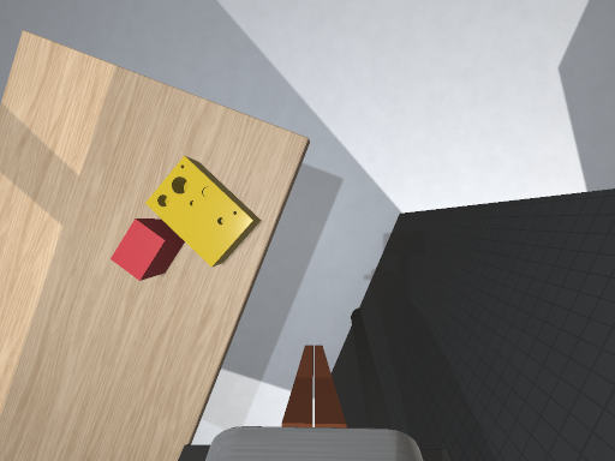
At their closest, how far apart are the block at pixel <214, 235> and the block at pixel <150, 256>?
12 millimetres
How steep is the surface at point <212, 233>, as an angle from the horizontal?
0°
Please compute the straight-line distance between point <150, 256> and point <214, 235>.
106 millimetres
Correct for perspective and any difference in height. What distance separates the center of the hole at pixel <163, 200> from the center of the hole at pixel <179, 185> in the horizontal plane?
39 millimetres
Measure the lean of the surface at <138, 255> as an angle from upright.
90°
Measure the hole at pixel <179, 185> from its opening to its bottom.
35 millimetres
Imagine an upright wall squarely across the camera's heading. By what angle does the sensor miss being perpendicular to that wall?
6°
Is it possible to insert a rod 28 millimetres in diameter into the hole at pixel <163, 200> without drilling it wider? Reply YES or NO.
NO
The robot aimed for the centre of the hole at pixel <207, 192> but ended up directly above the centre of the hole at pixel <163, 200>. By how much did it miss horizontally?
78 millimetres
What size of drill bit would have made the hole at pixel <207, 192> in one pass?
18 millimetres
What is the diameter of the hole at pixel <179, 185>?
29 millimetres
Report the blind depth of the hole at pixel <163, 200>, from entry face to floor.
20 millimetres
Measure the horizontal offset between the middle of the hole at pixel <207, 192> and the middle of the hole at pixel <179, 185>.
48 millimetres
